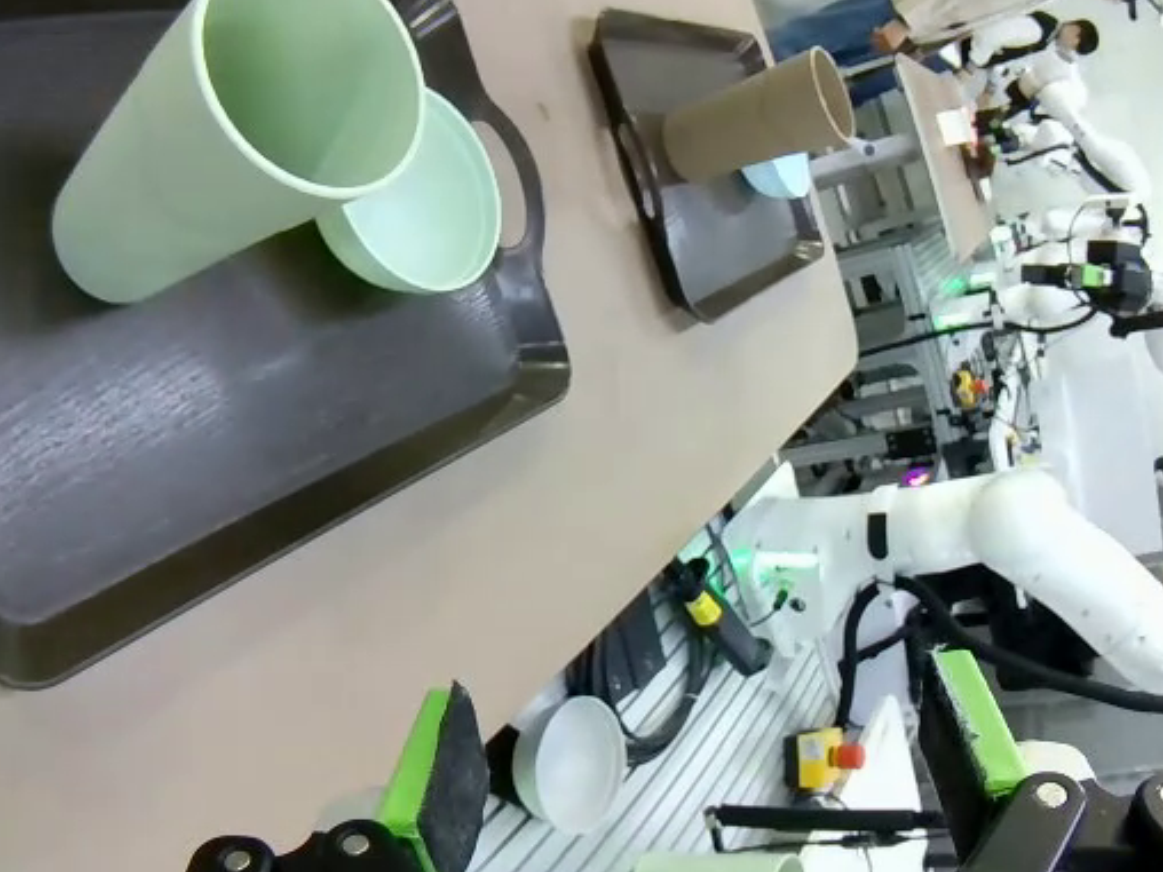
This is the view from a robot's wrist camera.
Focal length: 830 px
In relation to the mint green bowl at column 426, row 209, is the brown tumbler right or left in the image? right
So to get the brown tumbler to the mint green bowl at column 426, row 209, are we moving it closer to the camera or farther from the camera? closer
